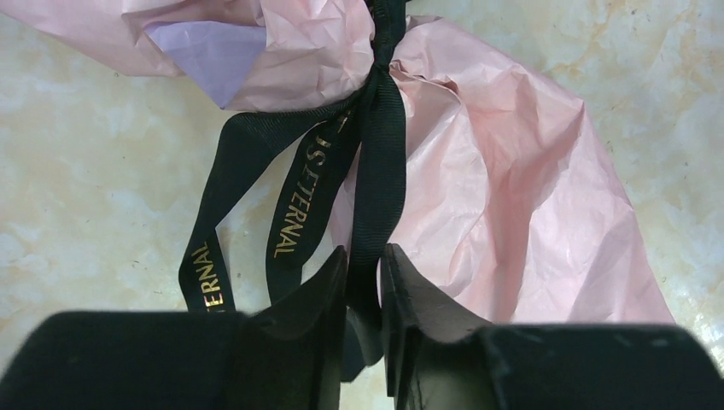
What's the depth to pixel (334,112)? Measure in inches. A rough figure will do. About 5 in.
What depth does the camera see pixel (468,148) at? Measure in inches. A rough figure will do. About 6 in.
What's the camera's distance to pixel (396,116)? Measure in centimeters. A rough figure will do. About 13 cm.
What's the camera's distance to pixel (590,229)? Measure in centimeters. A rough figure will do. About 18 cm.
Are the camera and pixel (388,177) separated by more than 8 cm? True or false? True.
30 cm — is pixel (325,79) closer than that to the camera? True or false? True.
